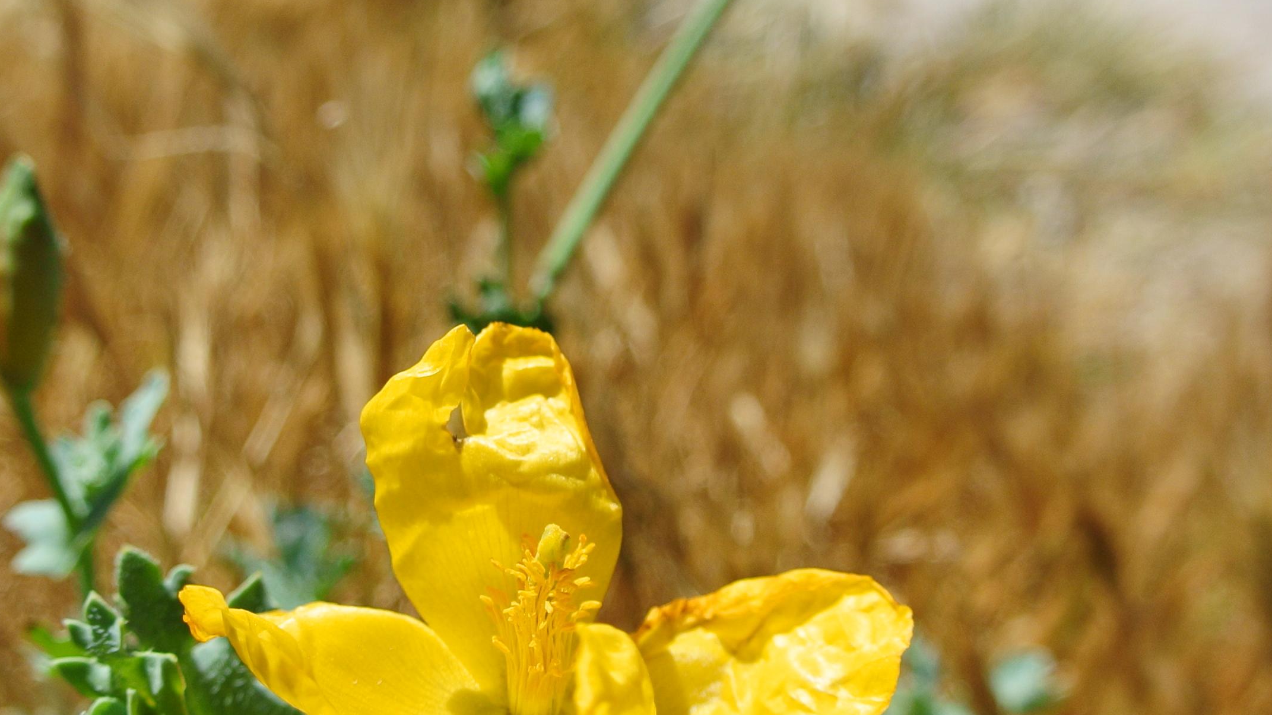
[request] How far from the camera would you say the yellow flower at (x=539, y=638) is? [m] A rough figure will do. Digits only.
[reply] 0.14
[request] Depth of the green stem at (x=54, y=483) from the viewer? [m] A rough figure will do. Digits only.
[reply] 0.17
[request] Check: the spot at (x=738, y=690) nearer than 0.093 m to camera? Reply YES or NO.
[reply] NO.
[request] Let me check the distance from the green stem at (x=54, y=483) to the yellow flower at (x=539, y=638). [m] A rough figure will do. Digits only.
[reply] 0.06
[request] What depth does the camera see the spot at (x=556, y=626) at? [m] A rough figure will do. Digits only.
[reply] 0.15
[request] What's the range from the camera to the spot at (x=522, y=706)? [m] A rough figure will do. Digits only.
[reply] 0.15
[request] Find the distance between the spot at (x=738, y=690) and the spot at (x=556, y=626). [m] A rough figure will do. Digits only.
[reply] 0.02
